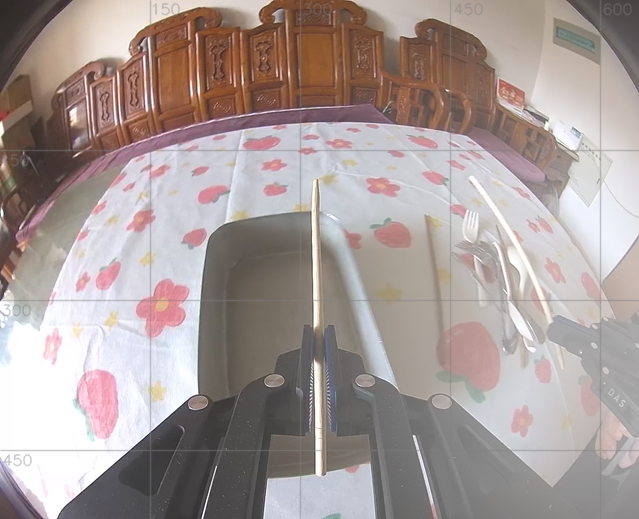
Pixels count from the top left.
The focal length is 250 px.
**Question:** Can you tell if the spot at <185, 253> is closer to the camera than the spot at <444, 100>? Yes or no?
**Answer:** yes

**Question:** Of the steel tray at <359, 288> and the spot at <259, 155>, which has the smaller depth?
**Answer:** the steel tray at <359, 288>

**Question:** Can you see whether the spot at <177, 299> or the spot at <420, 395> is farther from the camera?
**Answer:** the spot at <177, 299>

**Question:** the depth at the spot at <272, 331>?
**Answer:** around 210 millimetres

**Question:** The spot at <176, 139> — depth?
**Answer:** around 804 millimetres

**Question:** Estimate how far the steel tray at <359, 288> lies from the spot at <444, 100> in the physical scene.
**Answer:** around 780 millimetres

